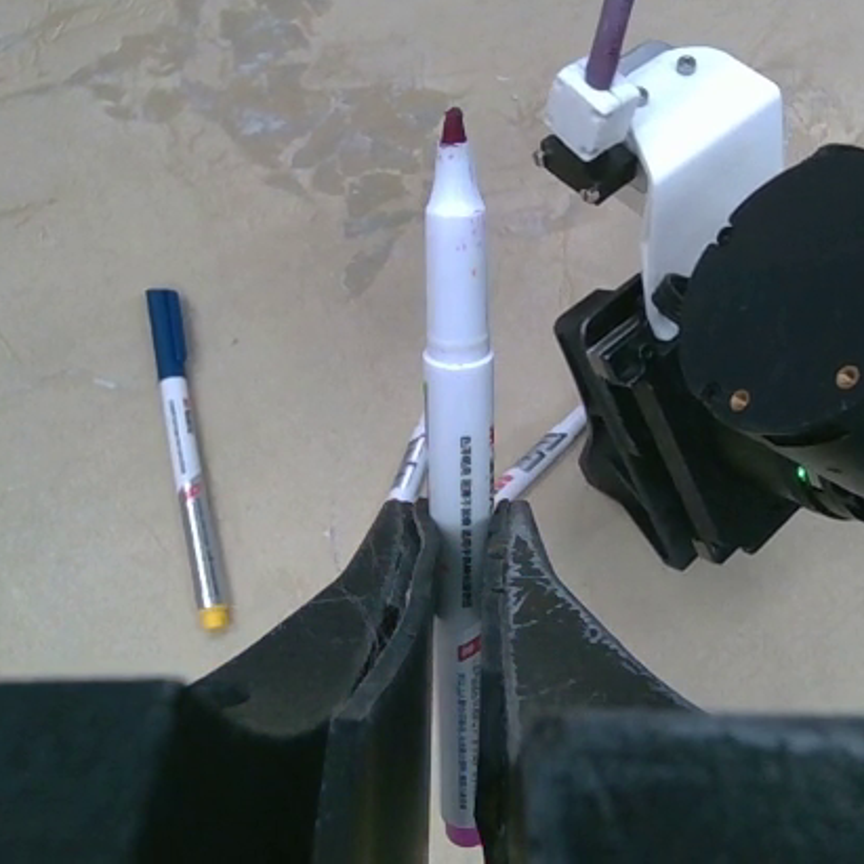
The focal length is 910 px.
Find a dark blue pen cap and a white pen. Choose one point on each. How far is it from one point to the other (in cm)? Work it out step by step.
Dark blue pen cap: at (165, 301), depth ≈ 37.1 cm
White pen: at (455, 358), depth ≈ 12.2 cm
Gap in the image plane ≈ 13.8 cm
Depth gap = 37.1 − 12.2 = 24.9 cm
Distance = √(gap in the image plane² + depth gap²) = √(13.8² + 24.9²) = 28.5 cm
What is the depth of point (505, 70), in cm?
45.1
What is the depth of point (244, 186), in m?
0.41
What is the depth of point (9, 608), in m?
0.33
